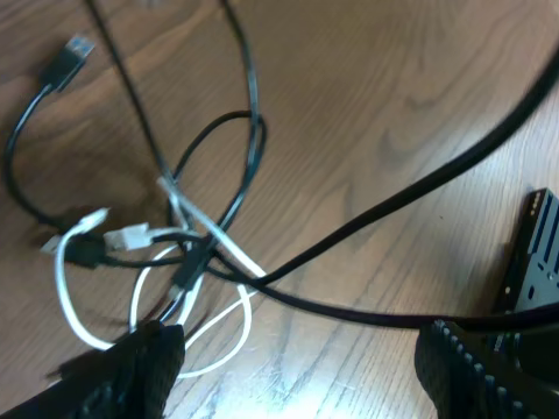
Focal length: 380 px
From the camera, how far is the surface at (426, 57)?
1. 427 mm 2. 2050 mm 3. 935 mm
1.
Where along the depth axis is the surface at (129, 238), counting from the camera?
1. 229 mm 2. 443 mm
1.
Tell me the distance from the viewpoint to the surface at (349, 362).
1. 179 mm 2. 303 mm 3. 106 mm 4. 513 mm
2.
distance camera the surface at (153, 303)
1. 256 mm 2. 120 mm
1.
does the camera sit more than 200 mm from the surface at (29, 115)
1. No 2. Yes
2.
